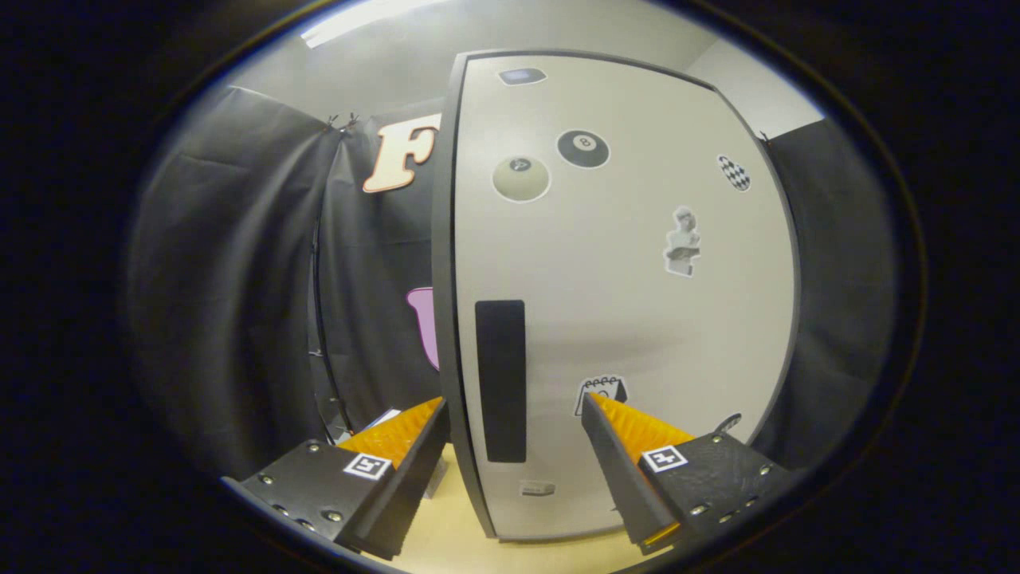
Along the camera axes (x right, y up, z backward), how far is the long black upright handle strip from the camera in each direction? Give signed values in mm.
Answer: -11, -72, -186
